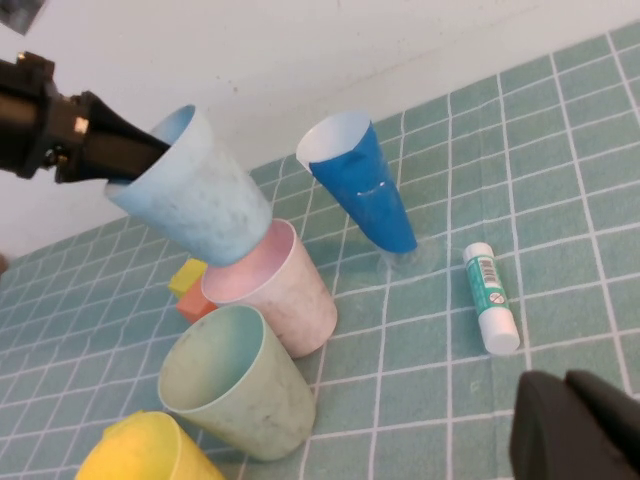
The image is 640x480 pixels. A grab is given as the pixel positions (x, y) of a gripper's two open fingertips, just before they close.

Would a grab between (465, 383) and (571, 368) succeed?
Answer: No

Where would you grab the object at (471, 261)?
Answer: [[462, 309], [523, 289]]

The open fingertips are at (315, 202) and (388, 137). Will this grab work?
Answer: Yes

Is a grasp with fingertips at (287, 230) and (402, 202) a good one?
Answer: No

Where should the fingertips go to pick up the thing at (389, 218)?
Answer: [[304, 198], [400, 139]]

